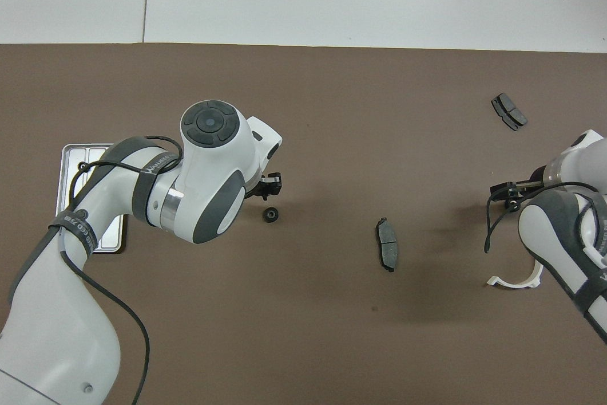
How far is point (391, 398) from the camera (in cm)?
82.4
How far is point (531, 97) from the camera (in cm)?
92.2
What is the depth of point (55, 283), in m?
0.389
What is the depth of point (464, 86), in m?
0.924
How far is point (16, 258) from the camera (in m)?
0.852
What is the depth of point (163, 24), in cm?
93.8
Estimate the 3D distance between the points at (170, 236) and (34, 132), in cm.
39.8
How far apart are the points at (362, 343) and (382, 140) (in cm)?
45.2
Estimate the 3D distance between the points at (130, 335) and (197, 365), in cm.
15.3
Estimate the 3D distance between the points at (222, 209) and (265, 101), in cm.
27.1
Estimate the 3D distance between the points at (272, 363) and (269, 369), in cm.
1.4
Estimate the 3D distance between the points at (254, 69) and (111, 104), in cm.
33.8
